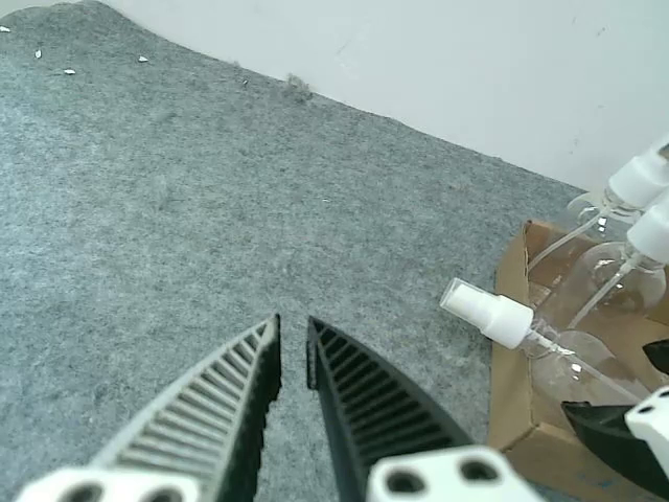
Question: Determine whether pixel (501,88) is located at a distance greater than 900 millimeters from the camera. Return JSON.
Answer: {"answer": false}

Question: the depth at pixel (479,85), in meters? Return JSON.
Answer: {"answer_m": 0.516}

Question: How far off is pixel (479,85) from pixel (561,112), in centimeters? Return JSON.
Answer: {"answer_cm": 9.2}

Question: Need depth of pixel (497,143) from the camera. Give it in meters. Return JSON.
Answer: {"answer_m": 0.555}

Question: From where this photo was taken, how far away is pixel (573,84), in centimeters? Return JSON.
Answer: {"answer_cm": 48.6}

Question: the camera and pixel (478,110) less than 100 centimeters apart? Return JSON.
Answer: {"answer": true}

